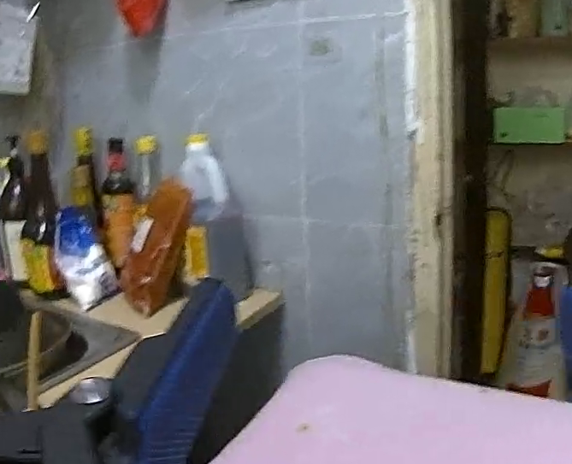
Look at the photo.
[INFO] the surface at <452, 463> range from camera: 38.8 centimetres
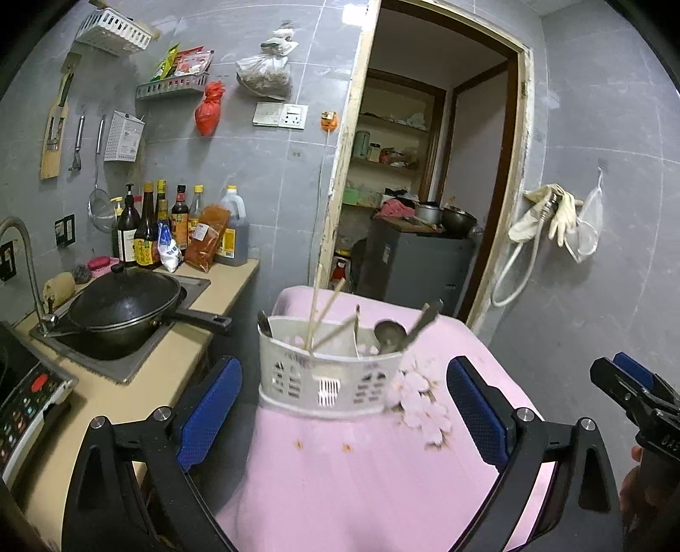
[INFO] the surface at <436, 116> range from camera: 174.4 centimetres
